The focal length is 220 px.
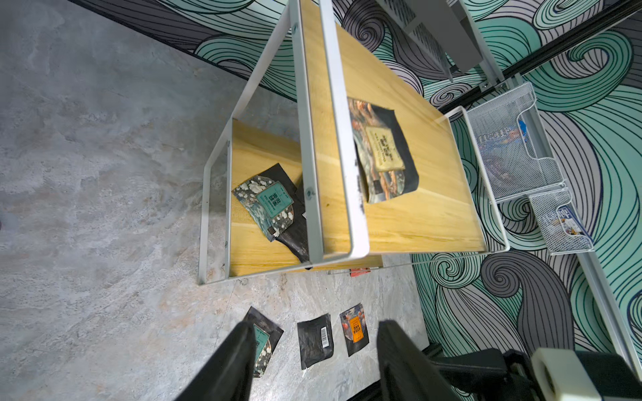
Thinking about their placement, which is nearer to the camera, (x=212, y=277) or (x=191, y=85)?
(x=212, y=277)

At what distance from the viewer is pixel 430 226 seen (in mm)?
216

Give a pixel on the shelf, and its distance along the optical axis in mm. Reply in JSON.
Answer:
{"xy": [417, 208], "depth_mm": 209}

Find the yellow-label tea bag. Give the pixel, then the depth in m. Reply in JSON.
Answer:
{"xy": [385, 152], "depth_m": 0.187}

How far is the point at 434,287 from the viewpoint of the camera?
31.62 inches

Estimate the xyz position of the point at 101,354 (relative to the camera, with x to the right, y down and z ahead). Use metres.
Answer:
(-0.275, 0.180, 0.286)

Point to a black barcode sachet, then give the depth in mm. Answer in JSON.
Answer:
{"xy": [315, 340], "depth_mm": 474}

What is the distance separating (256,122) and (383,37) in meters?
0.361

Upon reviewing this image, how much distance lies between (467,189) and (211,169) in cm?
43.9

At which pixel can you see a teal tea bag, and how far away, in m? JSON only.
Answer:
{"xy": [271, 204], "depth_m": 0.302}

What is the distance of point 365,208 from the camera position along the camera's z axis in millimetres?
161

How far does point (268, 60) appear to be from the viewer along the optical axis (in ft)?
0.781

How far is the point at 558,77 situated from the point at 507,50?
0.144m

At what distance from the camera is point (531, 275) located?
0.621 m

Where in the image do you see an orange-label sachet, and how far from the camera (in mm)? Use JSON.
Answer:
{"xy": [354, 329], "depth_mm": 544}

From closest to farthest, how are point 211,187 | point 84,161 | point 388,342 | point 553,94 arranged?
point 388,342 → point 84,161 → point 211,187 → point 553,94

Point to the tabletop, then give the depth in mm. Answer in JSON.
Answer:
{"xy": [288, 361], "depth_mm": 427}

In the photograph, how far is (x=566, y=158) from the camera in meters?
0.575

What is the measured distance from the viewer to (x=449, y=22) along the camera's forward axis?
349mm

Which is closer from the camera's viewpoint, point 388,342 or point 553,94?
point 388,342

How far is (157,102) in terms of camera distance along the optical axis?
411 mm

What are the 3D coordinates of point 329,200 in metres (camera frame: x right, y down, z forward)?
(0.007, -0.002, 0.138)

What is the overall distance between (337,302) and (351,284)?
63 mm
